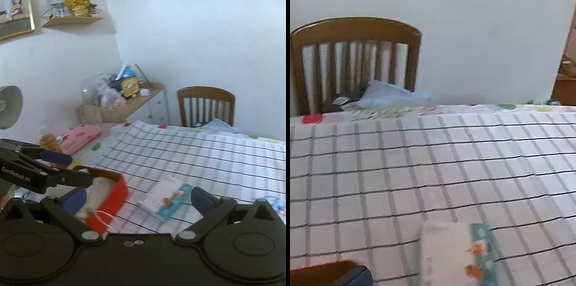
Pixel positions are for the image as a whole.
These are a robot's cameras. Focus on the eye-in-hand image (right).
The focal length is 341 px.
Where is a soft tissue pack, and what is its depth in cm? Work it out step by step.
Pixel: (459, 268)
Endpoints: (418, 267), (497, 267)
Span in pixels = 497 - 418 = 79 px
True span: about 8.6 cm
Distance = focal length * true span / span in pixels = 341 * 8.6 / 79 = 37.1 cm
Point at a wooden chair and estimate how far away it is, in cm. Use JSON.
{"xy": [355, 61], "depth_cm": 107.4}
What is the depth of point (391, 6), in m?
1.037
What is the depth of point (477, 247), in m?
0.385
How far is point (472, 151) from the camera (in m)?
0.556
